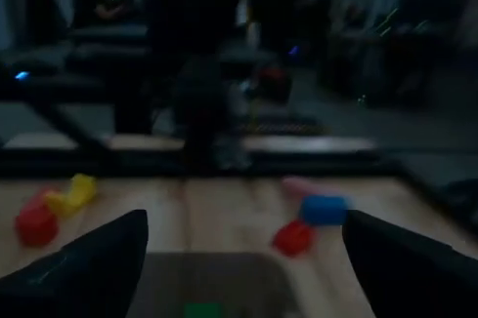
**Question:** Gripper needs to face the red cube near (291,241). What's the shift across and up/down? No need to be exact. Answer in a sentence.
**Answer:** Before approaching the red cube near (291,241), the arm must first move 8 centimetres right and 16 centimetres down.

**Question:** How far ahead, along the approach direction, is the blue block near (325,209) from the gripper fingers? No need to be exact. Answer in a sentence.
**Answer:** In the gripper's forward direction, the gap from the tips to the blue block near (325,209) measures 28 centimetres.

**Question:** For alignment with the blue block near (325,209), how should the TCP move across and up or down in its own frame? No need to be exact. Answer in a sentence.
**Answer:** The in-plane displacement from the gripper axis to the blue block near (325,209) amounts to 13 centimetres right and 14 centimetres down.

